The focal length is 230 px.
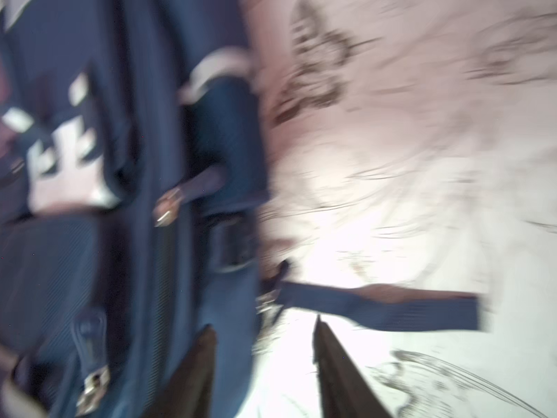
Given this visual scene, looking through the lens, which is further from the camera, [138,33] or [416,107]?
[416,107]

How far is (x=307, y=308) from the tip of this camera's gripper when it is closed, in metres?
0.133

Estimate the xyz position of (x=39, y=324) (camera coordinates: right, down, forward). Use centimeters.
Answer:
(-17.1, 7.7, 15.8)

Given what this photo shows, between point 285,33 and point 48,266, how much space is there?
0.773ft

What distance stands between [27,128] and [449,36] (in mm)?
299

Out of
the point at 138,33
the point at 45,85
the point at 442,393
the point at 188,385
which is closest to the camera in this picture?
the point at 188,385

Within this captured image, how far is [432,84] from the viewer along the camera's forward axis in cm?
16.8

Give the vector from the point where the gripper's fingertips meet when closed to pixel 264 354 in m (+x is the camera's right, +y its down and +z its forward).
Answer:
(-0.008, 0.089, 0.146)

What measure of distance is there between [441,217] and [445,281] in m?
0.045

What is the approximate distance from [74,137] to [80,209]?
0.043 meters

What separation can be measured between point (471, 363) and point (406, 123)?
0.576 ft

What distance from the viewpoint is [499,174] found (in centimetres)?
16.6

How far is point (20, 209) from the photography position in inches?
7.24

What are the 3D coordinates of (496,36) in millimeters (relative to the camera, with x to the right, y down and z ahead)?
(136, -102, 155)

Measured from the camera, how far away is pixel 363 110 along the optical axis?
0.596 feet

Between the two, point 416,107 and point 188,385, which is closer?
point 188,385

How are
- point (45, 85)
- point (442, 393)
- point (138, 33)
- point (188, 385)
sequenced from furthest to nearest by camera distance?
point (442, 393) > point (45, 85) > point (138, 33) > point (188, 385)

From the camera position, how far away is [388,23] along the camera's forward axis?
0.553ft

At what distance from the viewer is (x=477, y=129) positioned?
0.165 metres

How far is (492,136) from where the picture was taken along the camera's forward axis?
0.537ft

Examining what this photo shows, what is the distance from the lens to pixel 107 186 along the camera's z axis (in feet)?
0.441

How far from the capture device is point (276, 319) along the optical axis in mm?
231

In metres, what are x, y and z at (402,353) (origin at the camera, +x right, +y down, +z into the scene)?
(0.101, 0.110, 0.203)

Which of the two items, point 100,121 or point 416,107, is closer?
point 100,121

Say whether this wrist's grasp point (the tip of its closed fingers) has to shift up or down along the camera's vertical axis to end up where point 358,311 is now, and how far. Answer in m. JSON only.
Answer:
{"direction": "down", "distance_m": 0.033}

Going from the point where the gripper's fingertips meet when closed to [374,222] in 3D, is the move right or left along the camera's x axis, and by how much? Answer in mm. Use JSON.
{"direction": "right", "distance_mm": 82}

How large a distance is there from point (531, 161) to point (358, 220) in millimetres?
109
